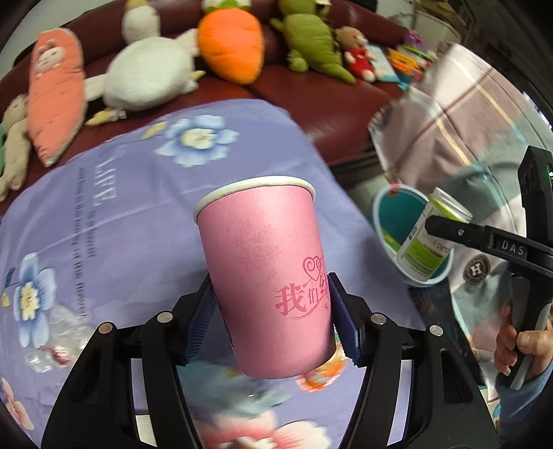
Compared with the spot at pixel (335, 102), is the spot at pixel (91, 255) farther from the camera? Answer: No.
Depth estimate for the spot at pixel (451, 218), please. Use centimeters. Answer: 13.9
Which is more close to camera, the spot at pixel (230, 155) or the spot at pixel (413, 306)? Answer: spot at pixel (413, 306)
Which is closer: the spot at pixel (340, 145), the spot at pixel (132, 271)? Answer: spot at pixel (132, 271)
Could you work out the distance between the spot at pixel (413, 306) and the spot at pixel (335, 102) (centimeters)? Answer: 61.8
